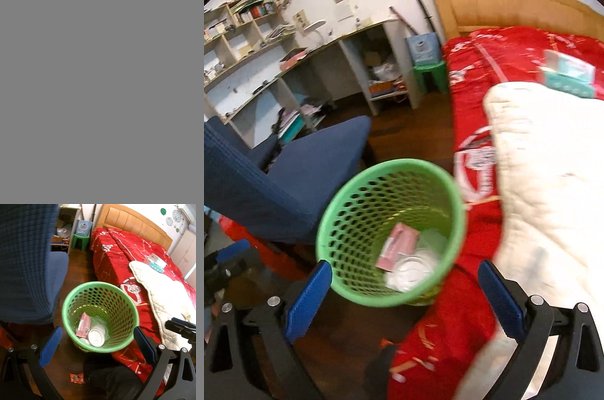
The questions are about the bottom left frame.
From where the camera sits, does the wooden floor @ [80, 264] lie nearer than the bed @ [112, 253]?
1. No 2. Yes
1
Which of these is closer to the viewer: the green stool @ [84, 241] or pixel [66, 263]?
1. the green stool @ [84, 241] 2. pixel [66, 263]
2
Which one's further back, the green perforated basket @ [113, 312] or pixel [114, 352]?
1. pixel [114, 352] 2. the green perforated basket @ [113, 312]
2
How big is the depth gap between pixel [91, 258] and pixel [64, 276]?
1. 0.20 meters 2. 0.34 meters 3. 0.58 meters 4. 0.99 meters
4
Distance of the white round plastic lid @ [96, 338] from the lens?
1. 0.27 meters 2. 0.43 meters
2
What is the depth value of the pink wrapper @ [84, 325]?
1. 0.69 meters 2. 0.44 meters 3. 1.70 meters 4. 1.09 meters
2
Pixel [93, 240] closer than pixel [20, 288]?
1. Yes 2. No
2
